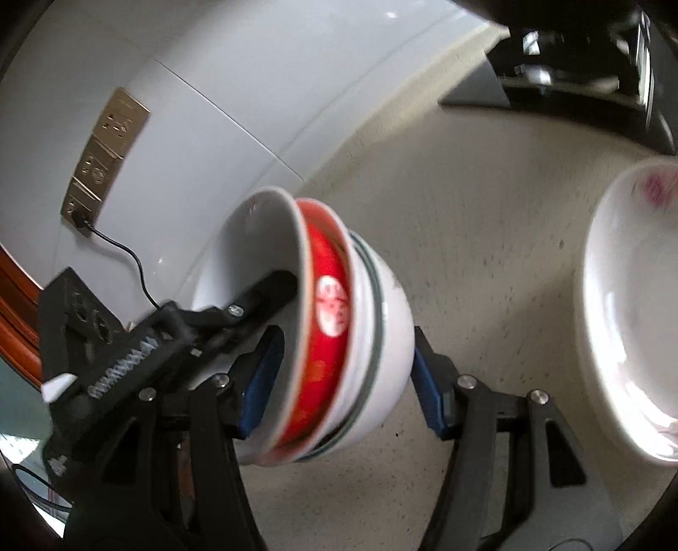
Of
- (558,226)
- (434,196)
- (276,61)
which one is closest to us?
(558,226)

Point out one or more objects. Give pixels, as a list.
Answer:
- white dish (626, 339)

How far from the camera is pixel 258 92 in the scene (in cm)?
29.8

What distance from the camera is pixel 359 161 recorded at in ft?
1.205

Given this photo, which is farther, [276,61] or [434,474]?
[276,61]

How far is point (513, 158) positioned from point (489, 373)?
171 millimetres

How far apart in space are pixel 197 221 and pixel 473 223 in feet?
1.228

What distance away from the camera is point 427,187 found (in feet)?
0.760

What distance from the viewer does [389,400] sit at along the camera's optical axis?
0.262ft

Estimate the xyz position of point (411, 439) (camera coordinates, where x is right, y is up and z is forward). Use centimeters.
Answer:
(4.0, -10.1, 12.2)

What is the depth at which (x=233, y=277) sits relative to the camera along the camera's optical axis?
13.9 centimetres

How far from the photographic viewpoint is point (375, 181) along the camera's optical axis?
306 mm

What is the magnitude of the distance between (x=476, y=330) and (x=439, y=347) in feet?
0.084

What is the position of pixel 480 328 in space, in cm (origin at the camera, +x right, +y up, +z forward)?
(8.0, -3.7, 13.3)

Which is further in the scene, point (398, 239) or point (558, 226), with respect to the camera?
point (398, 239)

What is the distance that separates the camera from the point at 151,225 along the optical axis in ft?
1.089

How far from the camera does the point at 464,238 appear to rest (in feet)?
0.572

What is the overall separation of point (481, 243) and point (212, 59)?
39.9 cm
